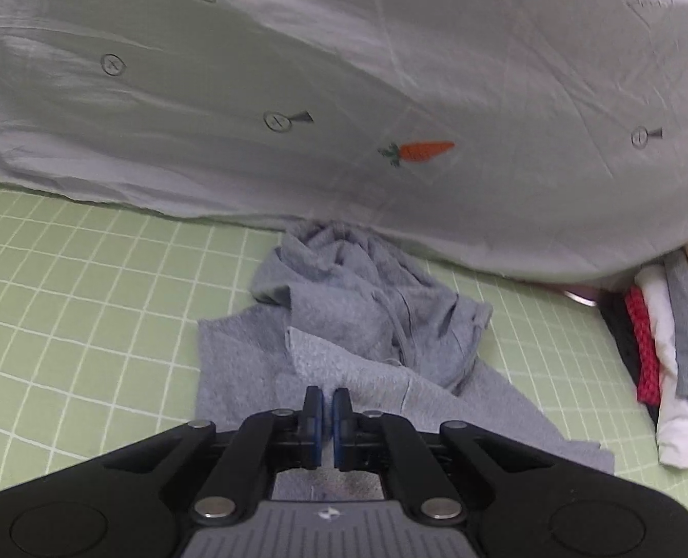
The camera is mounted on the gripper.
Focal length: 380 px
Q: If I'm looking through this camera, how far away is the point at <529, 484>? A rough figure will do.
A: approx. 0.06 meters
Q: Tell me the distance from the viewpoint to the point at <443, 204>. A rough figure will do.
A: approx. 0.43 meters
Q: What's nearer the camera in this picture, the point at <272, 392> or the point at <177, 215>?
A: the point at <272, 392>
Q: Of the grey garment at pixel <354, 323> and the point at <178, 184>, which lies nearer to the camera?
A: the grey garment at pixel <354, 323>
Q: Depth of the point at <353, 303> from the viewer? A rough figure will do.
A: approx. 0.31 meters
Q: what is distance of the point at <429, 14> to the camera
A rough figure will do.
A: approx. 0.26 meters
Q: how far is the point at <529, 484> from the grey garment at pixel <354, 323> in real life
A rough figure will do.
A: approx. 0.24 meters
